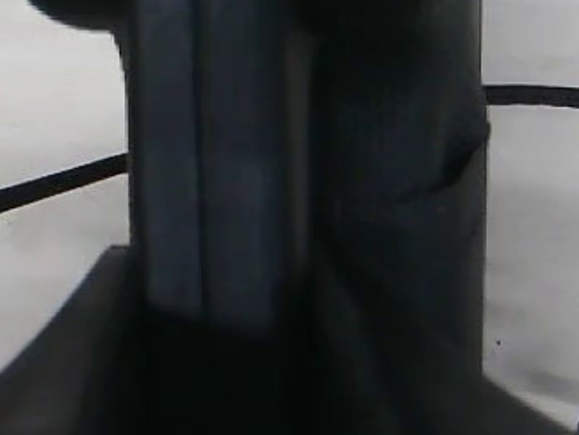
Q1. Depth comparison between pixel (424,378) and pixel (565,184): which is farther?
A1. Pixel (565,184).

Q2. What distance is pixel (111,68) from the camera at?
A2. About 12.6 inches.

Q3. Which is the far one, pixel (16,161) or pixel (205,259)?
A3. Pixel (16,161).

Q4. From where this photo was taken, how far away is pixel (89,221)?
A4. About 13.2 inches.

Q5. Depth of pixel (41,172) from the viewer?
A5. About 13.1 inches.

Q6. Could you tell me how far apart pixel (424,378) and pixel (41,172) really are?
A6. About 10.7 inches.

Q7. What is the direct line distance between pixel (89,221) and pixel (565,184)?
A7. About 6.7 inches.

